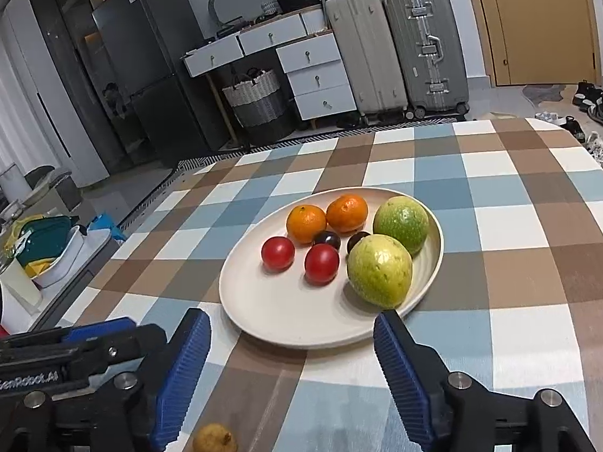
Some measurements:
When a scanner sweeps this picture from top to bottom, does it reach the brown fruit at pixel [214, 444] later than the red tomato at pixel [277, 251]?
Yes
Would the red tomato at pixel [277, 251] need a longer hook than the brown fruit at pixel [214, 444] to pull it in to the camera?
Yes
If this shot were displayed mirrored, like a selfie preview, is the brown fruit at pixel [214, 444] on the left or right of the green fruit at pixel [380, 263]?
Right
